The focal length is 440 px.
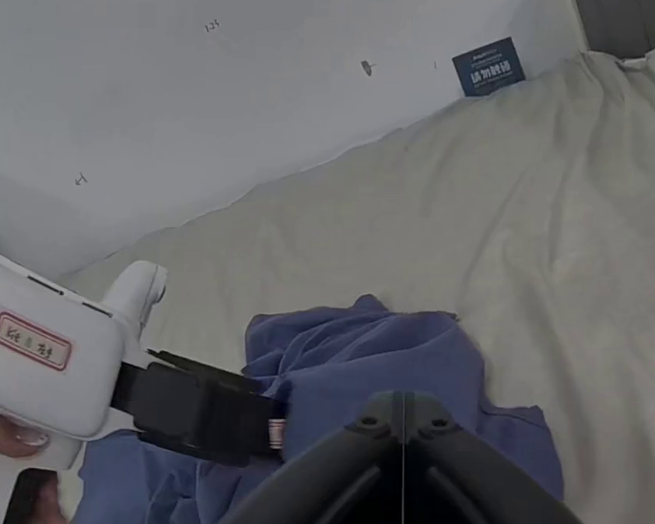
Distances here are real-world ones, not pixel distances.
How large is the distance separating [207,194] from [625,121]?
3.631 feet

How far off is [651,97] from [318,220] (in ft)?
1.913

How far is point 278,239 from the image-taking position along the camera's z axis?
77.0cm

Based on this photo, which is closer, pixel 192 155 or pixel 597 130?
pixel 597 130

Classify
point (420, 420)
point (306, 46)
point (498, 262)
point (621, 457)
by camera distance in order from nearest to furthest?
point (420, 420)
point (621, 457)
point (498, 262)
point (306, 46)

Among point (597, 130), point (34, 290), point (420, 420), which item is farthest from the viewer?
point (597, 130)

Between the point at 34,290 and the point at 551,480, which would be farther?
the point at 551,480

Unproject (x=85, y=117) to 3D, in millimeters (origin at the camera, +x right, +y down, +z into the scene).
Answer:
(-764, -411, 1202)

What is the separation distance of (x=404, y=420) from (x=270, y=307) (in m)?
0.493

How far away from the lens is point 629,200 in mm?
387

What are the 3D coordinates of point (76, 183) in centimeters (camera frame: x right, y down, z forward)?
(-83.4, -22.7, 131.0)

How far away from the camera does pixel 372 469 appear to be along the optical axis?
82mm

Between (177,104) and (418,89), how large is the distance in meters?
0.677

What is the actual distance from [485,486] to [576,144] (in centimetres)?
59.3

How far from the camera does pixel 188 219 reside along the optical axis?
1.331 metres

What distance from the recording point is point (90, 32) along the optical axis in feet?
3.526

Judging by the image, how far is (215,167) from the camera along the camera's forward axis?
1243 mm

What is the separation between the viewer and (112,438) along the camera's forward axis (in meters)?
0.480

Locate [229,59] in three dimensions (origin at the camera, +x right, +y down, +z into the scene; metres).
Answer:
(-0.279, -0.531, 1.093)

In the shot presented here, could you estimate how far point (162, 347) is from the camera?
0.625 meters

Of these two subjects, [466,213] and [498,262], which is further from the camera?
[466,213]

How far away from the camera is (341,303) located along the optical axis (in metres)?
0.513

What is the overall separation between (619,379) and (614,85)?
23.50 inches
